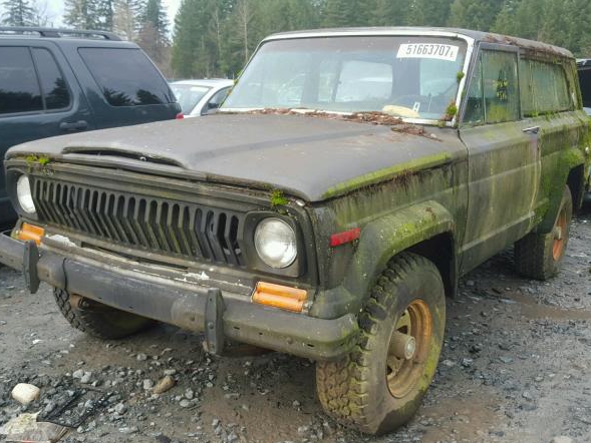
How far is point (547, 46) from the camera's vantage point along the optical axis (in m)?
5.02

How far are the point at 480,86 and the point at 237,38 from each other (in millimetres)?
61985

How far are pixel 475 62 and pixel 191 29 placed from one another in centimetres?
6790

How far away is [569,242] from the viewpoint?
6876 millimetres

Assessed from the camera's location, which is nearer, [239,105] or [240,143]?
[240,143]

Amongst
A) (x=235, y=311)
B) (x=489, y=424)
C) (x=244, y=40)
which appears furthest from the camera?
(x=244, y=40)

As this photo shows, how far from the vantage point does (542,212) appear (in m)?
4.78

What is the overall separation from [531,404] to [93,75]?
4612mm

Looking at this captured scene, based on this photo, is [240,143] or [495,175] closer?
[240,143]

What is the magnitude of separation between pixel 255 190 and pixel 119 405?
1.55m

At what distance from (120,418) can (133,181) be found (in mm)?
1246

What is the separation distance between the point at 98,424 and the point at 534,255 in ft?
12.3

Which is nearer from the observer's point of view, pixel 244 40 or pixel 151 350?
pixel 151 350

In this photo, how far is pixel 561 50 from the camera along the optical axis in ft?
17.6

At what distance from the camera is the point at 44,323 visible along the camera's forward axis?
434cm

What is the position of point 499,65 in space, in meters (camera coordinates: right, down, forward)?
(1.32, -1.01, 4.09)

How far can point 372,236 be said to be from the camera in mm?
2613

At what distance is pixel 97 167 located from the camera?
2851 millimetres

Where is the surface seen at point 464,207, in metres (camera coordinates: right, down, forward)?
(0.93, -0.07, 3.46)

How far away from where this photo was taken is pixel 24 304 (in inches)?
185

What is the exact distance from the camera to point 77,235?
3.13 m

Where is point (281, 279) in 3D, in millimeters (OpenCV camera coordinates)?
(-56, 230, 2511)

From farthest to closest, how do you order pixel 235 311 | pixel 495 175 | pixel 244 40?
1. pixel 244 40
2. pixel 495 175
3. pixel 235 311
